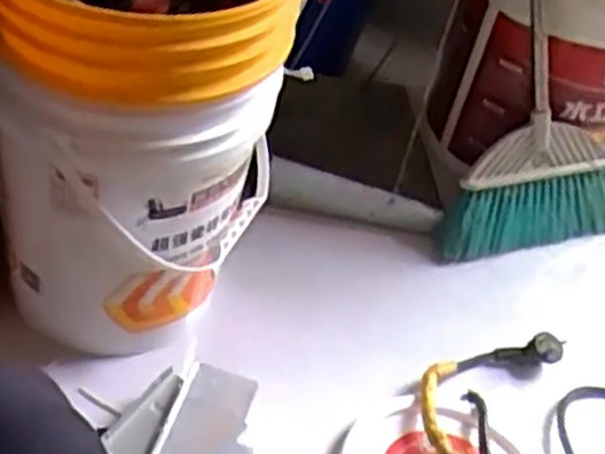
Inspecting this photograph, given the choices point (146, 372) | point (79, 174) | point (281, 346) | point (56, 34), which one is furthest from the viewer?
point (281, 346)

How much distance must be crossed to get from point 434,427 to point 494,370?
0.154 metres

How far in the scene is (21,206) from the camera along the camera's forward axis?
87.1 cm

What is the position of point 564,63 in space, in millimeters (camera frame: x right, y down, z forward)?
(325, -208, 1208)

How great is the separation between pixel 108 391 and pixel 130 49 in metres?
0.425

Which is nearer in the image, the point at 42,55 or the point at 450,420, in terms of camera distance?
the point at 42,55

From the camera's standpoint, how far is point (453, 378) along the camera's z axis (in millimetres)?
1124

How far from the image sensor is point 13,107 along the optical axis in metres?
0.779

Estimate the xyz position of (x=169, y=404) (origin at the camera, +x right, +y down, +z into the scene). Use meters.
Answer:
(-0.145, 0.192, 0.949)

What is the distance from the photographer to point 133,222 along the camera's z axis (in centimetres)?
86.8

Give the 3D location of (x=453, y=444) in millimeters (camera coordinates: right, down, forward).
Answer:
(158, 235, 1006)

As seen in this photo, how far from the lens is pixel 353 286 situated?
3.988 ft

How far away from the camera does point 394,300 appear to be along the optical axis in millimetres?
1212

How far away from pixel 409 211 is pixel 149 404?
47.9 centimetres

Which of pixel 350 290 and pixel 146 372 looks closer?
pixel 146 372

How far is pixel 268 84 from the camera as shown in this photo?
855mm

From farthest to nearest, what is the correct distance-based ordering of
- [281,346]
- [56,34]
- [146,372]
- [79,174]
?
[281,346], [146,372], [79,174], [56,34]

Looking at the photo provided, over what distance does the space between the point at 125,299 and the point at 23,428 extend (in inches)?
22.20

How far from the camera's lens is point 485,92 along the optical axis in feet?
4.232

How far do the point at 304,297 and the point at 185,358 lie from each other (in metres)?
0.248

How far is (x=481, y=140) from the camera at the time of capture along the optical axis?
1.329 metres

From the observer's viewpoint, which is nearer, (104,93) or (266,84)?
(104,93)

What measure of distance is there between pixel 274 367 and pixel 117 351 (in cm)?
22.7
